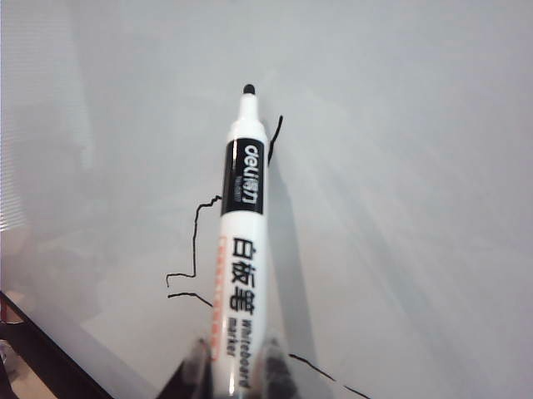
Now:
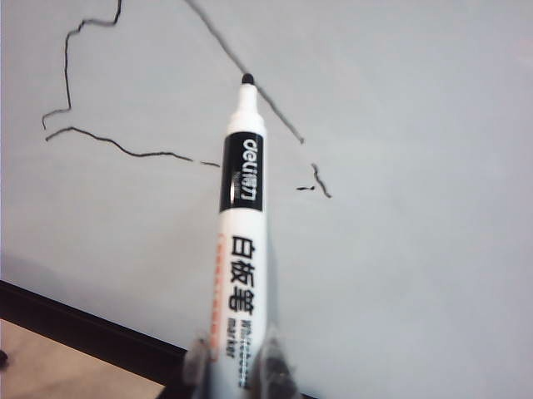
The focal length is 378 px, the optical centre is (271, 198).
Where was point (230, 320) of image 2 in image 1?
moved
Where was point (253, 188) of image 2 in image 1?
moved
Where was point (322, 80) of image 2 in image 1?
out of view
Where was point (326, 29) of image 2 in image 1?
out of view
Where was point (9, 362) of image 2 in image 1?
out of view
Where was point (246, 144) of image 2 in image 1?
moved
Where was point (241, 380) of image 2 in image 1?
moved
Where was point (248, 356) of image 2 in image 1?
moved
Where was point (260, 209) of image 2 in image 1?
moved
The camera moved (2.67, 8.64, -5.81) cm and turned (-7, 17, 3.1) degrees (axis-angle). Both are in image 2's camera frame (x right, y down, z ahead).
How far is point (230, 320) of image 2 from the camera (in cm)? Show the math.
Same point in image 1: it moved, so can't triangulate
Depth ≈ 8.9 cm
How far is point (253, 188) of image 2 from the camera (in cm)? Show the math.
Same point in image 1: it moved, so can't triangulate
Depth ≈ 10.8 cm
